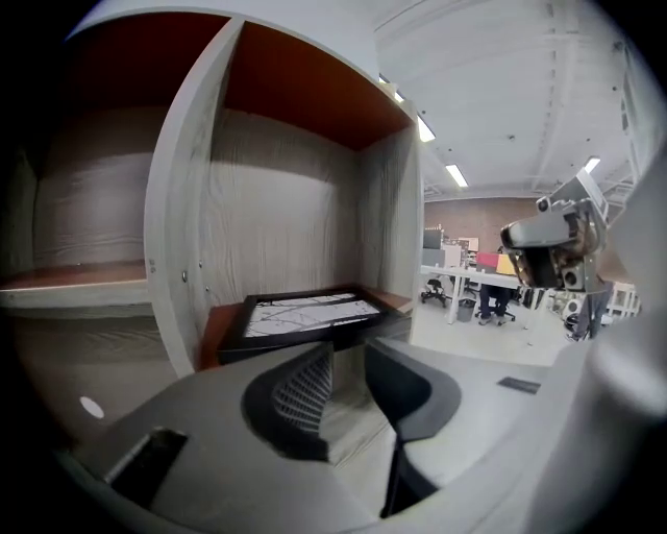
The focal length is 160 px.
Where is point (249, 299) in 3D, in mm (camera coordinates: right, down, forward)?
(-111, 45, 178)

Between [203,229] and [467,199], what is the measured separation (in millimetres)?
4907

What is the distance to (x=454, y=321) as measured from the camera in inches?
78.78

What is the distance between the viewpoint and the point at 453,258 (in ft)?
5.873

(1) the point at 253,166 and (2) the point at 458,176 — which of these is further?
(2) the point at 458,176

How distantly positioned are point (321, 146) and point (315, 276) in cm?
21.8

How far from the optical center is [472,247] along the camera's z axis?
3.337 meters

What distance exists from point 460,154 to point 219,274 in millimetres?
3674

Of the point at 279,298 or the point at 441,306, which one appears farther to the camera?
the point at 441,306

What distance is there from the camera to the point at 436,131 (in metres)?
1.723

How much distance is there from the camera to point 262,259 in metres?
0.193

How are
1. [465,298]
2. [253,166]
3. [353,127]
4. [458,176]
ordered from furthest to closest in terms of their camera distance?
1. [458,176]
2. [465,298]
3. [353,127]
4. [253,166]

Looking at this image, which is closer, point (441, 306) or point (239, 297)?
point (239, 297)

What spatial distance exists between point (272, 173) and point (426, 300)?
10.699 ft

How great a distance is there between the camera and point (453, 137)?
1.715 m

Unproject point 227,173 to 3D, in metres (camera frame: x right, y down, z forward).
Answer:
(-0.137, -0.111, 0.154)

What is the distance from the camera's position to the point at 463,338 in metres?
1.611

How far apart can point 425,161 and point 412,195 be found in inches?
130.24

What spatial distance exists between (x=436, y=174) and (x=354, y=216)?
12.628ft

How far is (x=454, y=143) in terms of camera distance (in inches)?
72.97

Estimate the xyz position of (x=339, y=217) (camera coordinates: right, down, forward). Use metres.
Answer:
(0.000, -0.080, 0.262)

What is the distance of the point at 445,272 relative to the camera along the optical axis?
5.589ft

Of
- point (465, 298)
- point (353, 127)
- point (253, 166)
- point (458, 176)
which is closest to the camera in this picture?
point (253, 166)
